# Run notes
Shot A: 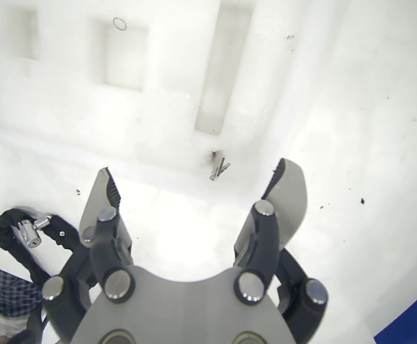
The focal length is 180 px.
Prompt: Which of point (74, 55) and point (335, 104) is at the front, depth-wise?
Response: Point (74, 55).

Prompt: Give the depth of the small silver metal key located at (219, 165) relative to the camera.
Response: 0.158 metres.

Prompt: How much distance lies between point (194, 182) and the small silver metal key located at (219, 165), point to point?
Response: 0.064 metres.

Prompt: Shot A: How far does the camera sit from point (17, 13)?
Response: 0.114 metres.

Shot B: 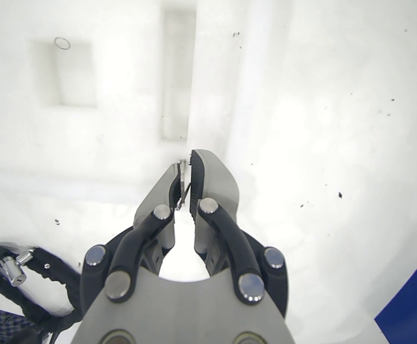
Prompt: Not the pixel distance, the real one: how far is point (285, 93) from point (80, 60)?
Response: 0.173 metres.

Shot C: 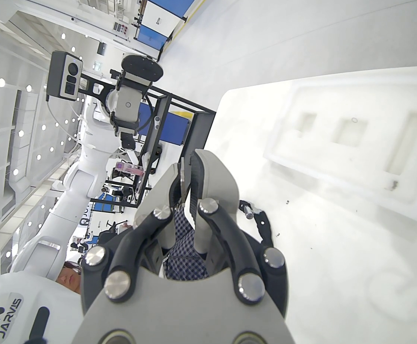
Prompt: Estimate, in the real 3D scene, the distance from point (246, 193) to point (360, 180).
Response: 0.293 metres.

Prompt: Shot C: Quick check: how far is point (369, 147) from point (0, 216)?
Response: 6.627 metres.

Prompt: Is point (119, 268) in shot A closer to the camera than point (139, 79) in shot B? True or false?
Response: True.

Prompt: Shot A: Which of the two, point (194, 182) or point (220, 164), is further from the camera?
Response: Point (194, 182).

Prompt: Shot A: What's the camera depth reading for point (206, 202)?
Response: 0.224 metres.

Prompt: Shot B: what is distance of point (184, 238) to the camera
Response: 0.235 metres.

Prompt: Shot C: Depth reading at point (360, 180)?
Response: 0.305 metres.

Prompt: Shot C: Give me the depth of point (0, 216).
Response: 3.752 metres.

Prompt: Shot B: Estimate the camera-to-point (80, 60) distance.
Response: 0.118 metres.

